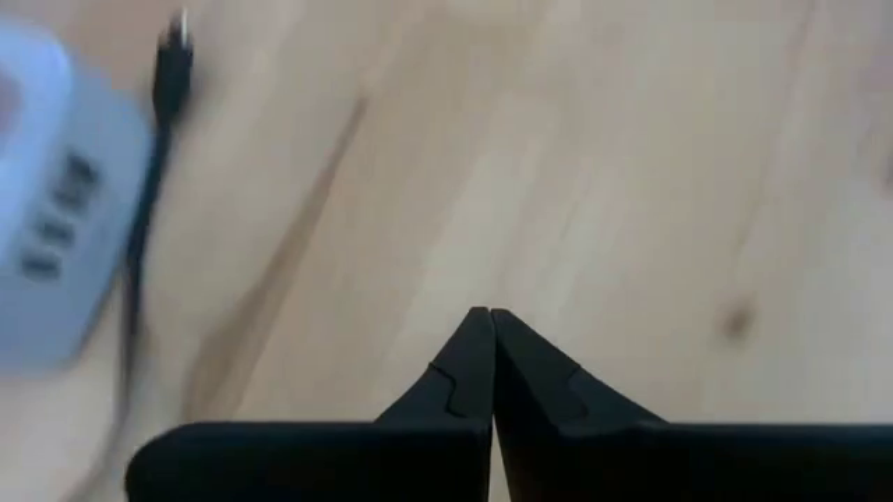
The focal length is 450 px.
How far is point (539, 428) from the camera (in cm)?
6.5
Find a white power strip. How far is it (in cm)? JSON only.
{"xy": [76, 131], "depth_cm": 12.9}
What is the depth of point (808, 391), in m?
0.126
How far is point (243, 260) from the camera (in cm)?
14.6
